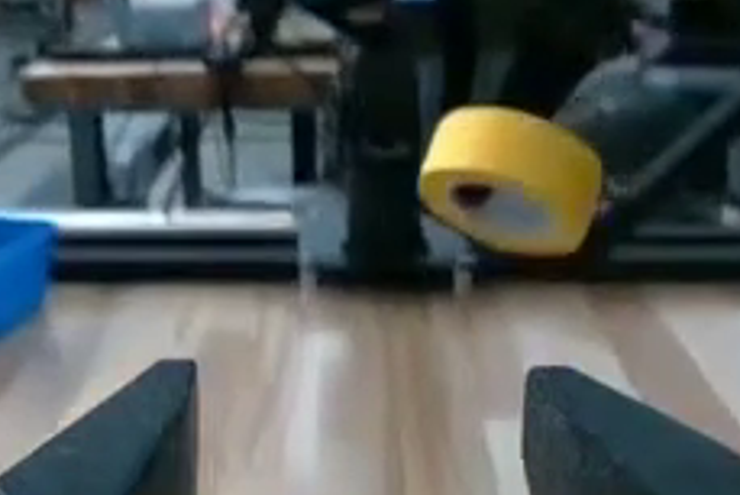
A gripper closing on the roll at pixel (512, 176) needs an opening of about 6.1 cm.
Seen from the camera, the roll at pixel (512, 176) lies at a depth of 35.4 cm.
